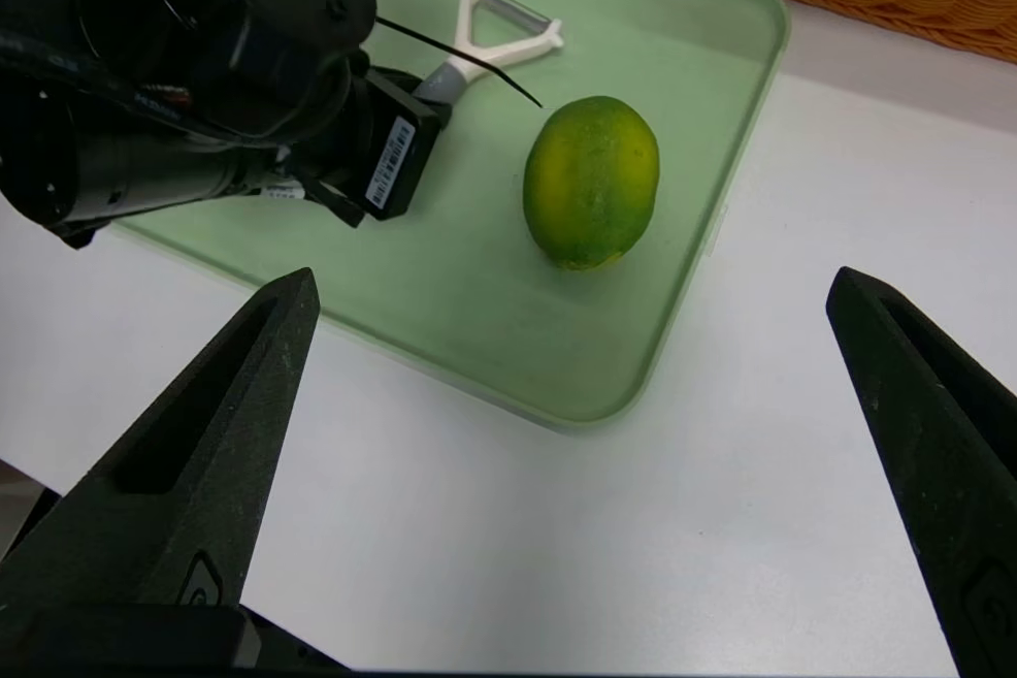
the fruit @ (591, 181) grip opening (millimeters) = 62
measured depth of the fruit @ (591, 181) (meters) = 0.29
